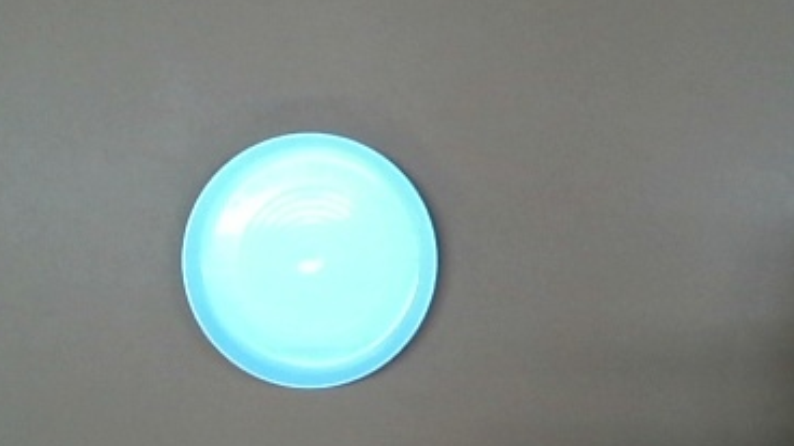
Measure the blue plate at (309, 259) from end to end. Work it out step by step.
True size ≈ 19.0 cm
Edge pixels: (180, 261), (439, 261)
Apparent size = 439 - 180 = 259 px
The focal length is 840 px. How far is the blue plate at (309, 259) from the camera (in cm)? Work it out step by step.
Depth = focal length × true size / apparent size = 840 × 19.0 / 259 = 61.6 cm
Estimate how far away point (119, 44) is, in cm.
62.7
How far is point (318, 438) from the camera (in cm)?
63.0
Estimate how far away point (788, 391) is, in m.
0.621
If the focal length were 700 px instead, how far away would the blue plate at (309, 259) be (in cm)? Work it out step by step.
Depth = focal length × true size / apparent size = 700 × 19.0 / 259 = 51.4 cm
